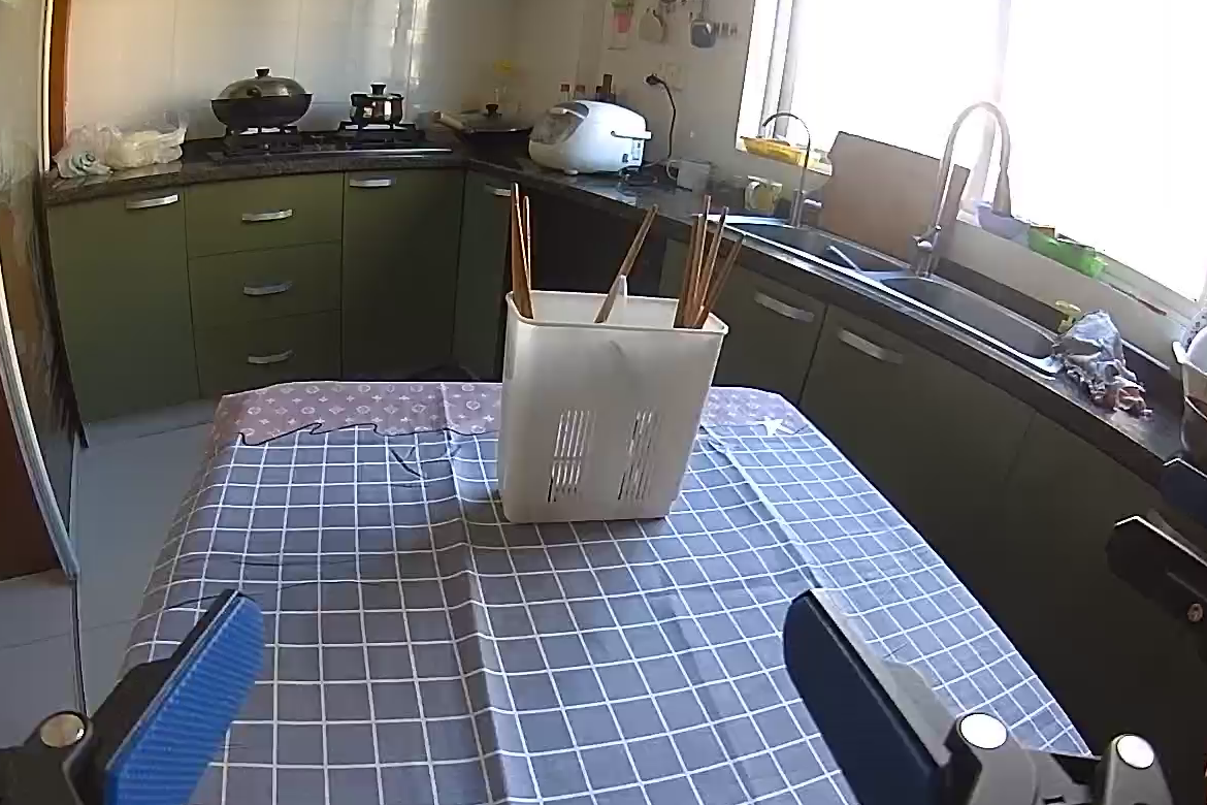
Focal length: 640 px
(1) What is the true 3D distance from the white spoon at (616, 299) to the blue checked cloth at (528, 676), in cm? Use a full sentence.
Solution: Measured point to point, the white spoon at (616, 299) and the blue checked cloth at (528, 676) are 26.0 centimetres apart.
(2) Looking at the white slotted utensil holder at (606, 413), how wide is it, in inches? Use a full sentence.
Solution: Edge to edge, the white slotted utensil holder at (606, 413) spans 5.5 inches.
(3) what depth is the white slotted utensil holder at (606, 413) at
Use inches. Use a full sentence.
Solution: The camera is separated from the white slotted utensil holder at (606, 413) by 16.6 inches.
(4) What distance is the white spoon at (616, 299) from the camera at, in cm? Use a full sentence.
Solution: Measured from the camera, the white spoon at (616, 299) is 44.2 centimetres away.
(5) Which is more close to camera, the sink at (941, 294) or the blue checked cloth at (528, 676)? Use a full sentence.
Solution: Of the sink at (941, 294) and the blue checked cloth at (528, 676), the shallower in depth is the blue checked cloth.
